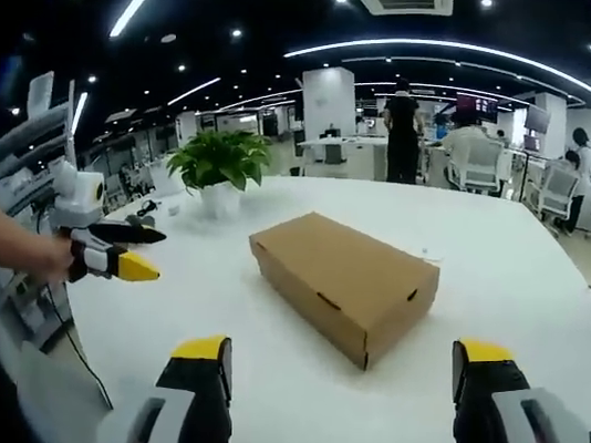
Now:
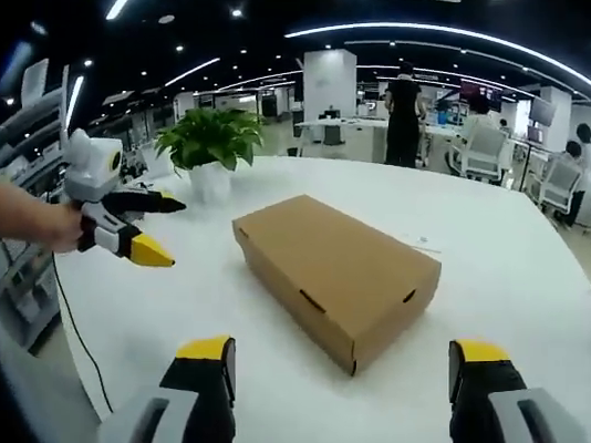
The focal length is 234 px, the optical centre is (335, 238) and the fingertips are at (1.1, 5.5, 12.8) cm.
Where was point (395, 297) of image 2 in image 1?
[399, 295]
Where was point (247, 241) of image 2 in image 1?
[265, 254]
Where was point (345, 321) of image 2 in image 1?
[358, 316]
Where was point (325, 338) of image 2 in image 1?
[339, 337]
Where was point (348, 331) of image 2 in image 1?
[361, 324]
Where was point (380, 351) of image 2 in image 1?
[389, 347]
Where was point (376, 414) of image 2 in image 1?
[388, 404]
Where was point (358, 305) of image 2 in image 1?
[368, 303]
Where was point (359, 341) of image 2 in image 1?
[371, 333]
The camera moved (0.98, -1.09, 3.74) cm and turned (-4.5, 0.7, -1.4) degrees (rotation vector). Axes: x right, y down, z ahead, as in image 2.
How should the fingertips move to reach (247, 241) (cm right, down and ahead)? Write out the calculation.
In image 1: (265, 254)
Lens distortion: too large to triangulate
Depth by eye ≈ 33.1 cm
Right of the camera ≈ -13.2 cm
Down from the camera ≈ 0.6 cm
From the fingertips = (right, down, depth) − fingertips = (-13.2, 0.6, 33.1) − (1.1, 5.5, 12.8) = (-14.3, -4.9, 20.3) cm
Is that point where the fingertips would close? no
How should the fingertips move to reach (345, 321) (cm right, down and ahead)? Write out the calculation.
In image 1: (358, 316)
Lens distortion: small
With the camera's turn undone = (358, 316) rotated by (4.5, -0.7, 1.4) degrees = (353, 296)
Parallax in y = 296 − 321 = -25 px
Pixels from centre = 296 − 238 = 58 px
Depth = (focal length × move down − pixels from centre × move ahead) ÷ parallax = (234 × (-1.09) − 58 × 3.74) ÷ (-25) = (-255.06 − 216.92) ÷ (-25) = -471.98 ÷ (-25) = 18.9 cm
Right of the camera ≈ 0.8 cm
Down from the camera ≈ 7.1 cm
From the fingertips = (right, down, depth) − fingertips = (0.8, 7.1, 18.9) − (1.1, 5.5, 12.8) = (-0.3, 1.6, 6.1) cm
Is that point where the fingertips would close? no
